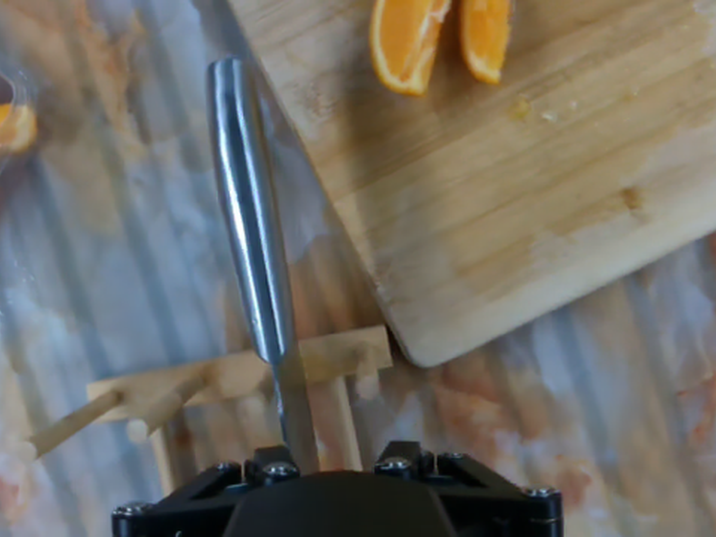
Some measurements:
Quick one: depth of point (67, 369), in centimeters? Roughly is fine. 36 cm
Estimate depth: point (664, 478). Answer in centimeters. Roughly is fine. 36 cm
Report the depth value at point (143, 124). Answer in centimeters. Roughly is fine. 35 cm
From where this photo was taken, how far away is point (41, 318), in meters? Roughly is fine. 0.36 m
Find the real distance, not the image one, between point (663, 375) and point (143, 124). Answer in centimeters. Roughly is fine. 30 cm
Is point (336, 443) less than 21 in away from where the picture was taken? yes
